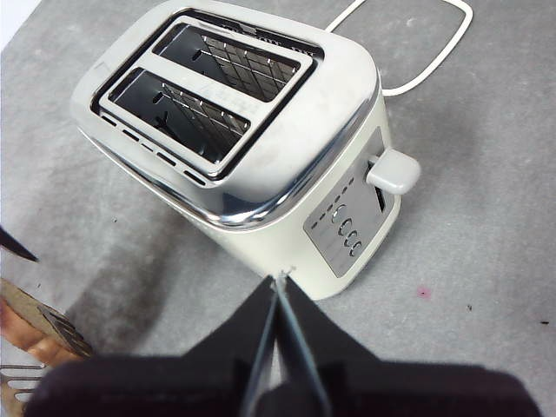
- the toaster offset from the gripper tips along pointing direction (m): 0.128
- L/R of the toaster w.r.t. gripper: left
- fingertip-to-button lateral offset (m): right 0.038
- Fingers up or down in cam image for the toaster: up
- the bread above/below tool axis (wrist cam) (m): down 0.126
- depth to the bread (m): 0.307
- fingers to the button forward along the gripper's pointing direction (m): 0.128
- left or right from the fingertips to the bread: left
